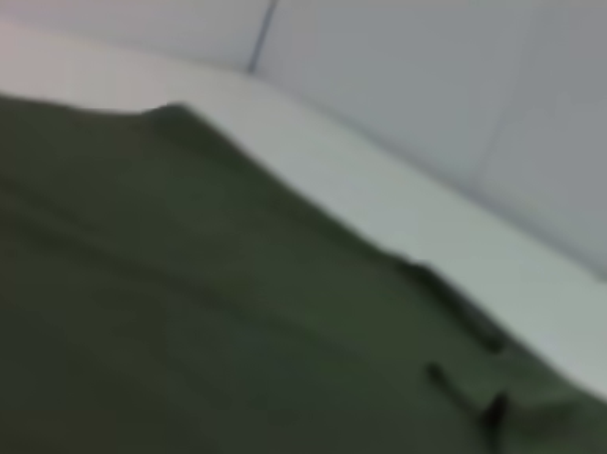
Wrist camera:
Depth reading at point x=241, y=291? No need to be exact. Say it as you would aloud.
Fifty-six centimetres.
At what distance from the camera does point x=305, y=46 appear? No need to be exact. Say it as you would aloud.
One hundred twenty-seven centimetres.
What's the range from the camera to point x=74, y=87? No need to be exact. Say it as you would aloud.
Eighty-nine centimetres.
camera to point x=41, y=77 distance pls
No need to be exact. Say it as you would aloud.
Eighty-eight centimetres.
